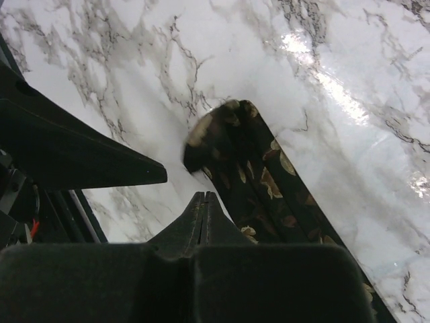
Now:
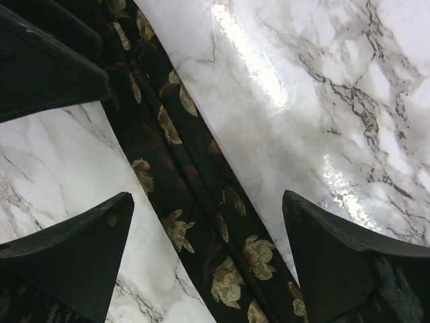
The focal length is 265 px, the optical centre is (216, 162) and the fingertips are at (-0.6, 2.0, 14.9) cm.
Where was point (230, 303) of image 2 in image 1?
out of view
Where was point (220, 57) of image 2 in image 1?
[312, 126]
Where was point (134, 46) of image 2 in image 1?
[241, 122]
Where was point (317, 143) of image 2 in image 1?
[409, 196]
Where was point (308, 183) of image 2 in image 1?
[403, 232]
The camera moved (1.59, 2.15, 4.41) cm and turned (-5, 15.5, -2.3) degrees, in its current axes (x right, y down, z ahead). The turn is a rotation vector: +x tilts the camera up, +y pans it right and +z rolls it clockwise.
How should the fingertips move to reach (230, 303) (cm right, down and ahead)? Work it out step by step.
Same point in image 1: out of view, so can't triangulate
Estimated depth ≈ 16.7 cm
Right of the camera = (x − centre x) × depth / focal length = (230 − 216) × 16.7 / 265 = 0.9 cm
Down from the camera = (y − centre y) × depth / focal length = (303 − 162) × 16.7 / 265 = 8.9 cm
Offset = (right, down, depth) − fingertips = (0.9, 8.9, 16.7) − (-0.6, 2.0, 14.9) = (1.5, 6.9, 1.8) cm
Would closing now pinch that exact spot? no
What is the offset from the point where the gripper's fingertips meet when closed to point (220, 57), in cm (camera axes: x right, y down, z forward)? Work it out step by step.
Same point in image 1: (312, 126)
Lens distortion: small
Corrected for the turn = (312, 126) rotated by (5, -15.5, 2.3) degrees = (239, 107)
Shift in y = 107 − 57 = 50 px
Pixels from centre = 107 − 162 = -55 px
Depth = (focal length × move down − pixels from centre × move ahead) / shift = (265 × 2.15 − (-55) × 4.41) / 50 = (569.75 − (-242.55)) / 50 = 812.3 / 50 = 16.2 cm
Right of the camera = (x − centre x) × depth / focal length = (220 − 216) × 16.2 / 265 = 0.2 cm
Down from the camera = (y − centre y) × depth / focal length = (57 − 162) × 16.2 / 265 = -6.4 cm
Offset = (right, down, depth) − fingertips = (0.2, -6.4, 16.2) − (-0.6, 2.0, 14.9) = (0.8, -8.4, 1.3) cm
Would closing now pinch that exact spot? no
